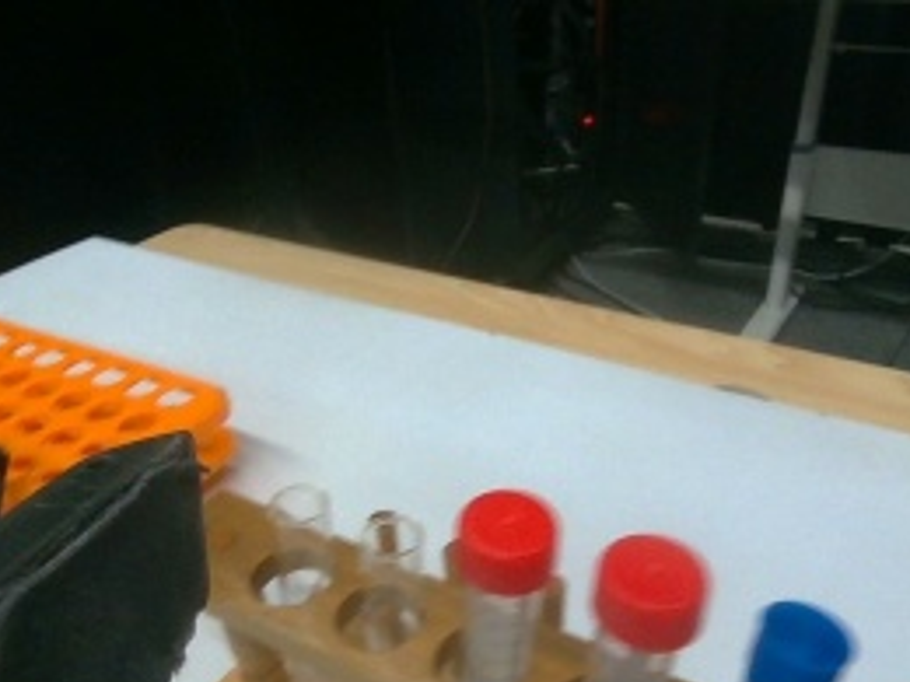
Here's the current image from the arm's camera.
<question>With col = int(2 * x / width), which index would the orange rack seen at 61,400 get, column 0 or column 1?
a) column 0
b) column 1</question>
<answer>a</answer>
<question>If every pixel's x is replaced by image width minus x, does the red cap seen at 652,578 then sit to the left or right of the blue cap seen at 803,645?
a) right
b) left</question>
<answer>a</answer>
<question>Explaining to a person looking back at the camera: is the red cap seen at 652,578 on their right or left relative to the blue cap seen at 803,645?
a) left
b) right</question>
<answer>b</answer>
